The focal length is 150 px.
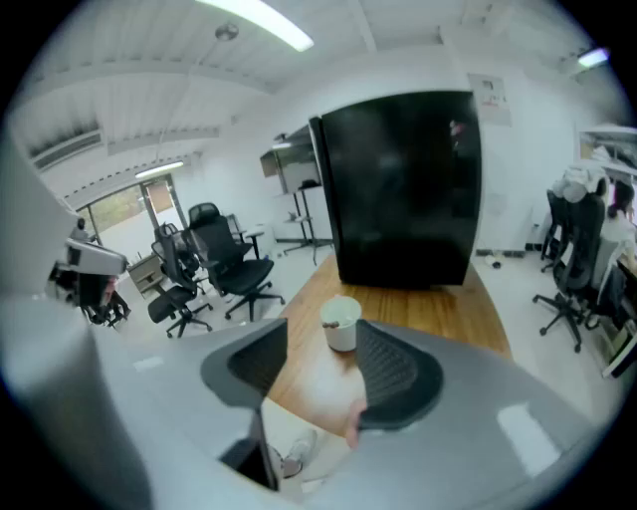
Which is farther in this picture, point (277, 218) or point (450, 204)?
point (277, 218)

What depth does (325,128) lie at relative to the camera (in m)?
0.291

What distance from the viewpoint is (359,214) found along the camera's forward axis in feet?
1.180

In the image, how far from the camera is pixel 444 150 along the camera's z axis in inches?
8.32

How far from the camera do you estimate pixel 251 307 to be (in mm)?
1367

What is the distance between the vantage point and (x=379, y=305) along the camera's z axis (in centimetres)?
38.0

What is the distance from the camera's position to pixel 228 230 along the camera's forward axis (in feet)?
4.832

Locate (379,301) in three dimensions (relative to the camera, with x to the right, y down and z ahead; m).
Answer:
(0.169, 0.146, 0.394)

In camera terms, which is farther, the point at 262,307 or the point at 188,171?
the point at 188,171

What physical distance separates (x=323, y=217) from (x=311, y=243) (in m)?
0.533

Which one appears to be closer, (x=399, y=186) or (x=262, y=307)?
(x=399, y=186)

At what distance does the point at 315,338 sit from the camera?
333 mm

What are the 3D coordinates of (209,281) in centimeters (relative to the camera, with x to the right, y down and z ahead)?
(-104.0, 29.9, 120.9)

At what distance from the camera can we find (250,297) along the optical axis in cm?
145.3

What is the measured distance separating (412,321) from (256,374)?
36.6cm

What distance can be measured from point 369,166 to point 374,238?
0.569ft

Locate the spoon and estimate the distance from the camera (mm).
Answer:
(335, 323), 248 mm

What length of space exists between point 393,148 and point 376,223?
172 millimetres
